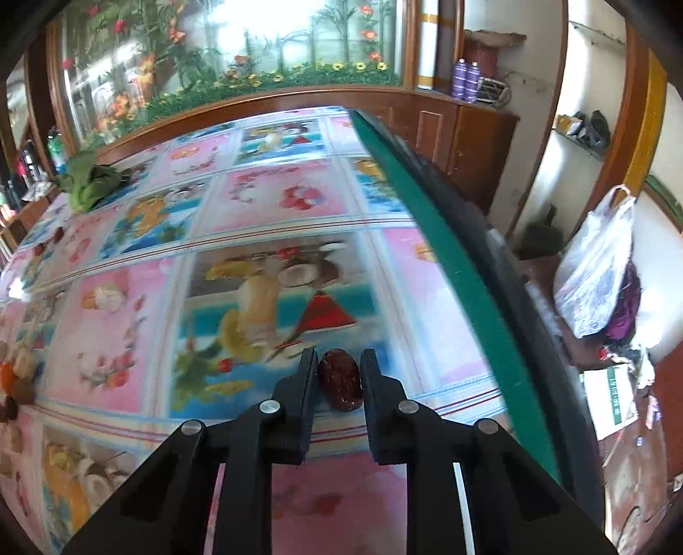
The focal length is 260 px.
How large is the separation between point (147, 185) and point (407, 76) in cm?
121.2

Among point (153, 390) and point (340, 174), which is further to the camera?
point (340, 174)

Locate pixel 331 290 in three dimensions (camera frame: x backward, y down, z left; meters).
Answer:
(-0.161, 0.001, 0.004)

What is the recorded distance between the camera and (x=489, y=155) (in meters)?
1.093

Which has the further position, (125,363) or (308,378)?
(125,363)

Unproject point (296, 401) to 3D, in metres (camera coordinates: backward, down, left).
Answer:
(-0.084, 0.039, 0.014)

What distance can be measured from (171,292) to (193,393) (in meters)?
0.080

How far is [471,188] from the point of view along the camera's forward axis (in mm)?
1241

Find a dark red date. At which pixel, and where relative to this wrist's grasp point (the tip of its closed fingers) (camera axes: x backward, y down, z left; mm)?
(340, 385), offset (20, 6, 0)

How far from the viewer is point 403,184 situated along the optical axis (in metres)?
0.249

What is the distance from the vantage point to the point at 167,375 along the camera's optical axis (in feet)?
0.401

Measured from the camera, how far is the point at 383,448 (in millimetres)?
65

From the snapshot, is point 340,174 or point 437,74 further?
point 437,74

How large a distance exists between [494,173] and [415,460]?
1.576 metres

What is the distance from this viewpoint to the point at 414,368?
0.127 metres

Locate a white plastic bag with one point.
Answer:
[598,273]

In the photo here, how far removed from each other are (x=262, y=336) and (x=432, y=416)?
0.327 ft

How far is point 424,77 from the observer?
975 mm

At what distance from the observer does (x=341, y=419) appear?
0.111 meters
